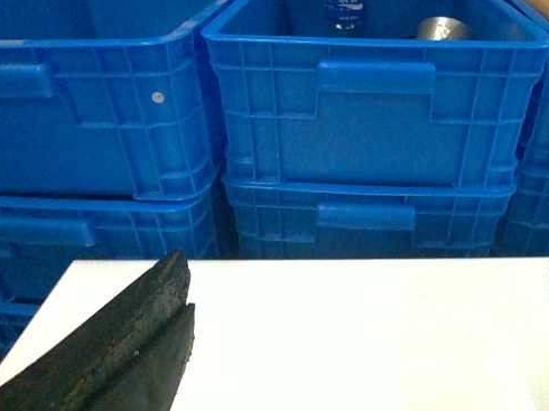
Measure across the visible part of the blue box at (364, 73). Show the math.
Physical size ~ 29.1 cm
Endpoints: (214, 69), (538, 79)
Size in the image = sqrt((538 - 214)**2 + (79 - 69)**2) = 324 px
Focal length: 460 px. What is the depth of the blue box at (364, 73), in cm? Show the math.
Depth = focal length * physical size / size in the image = 460 * 29.1 / 324 = 41.3 cm
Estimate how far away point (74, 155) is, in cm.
42.0
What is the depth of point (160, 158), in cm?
41.9
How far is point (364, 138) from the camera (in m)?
0.439
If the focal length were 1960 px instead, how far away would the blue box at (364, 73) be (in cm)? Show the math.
Depth = focal length * physical size / size in the image = 1960 * 29.1 / 324 = 176.0 cm
